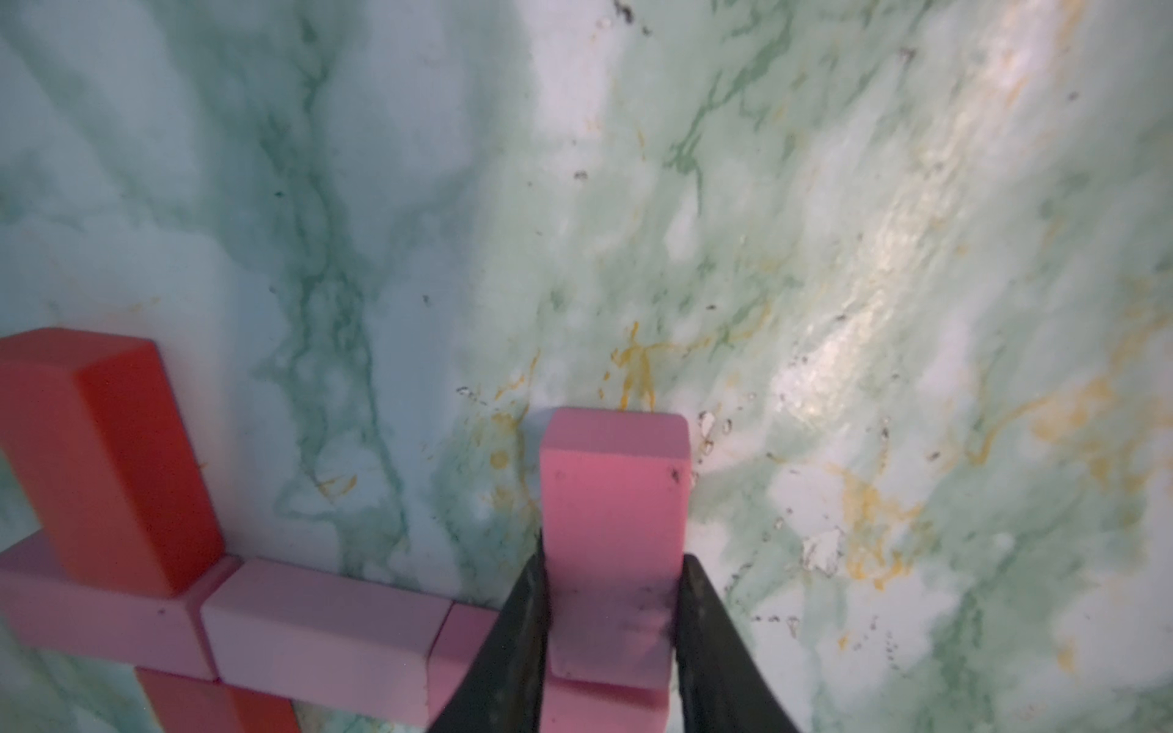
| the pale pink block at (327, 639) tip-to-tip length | 5.8 centimetres |
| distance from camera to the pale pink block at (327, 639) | 10.2 centimetres |
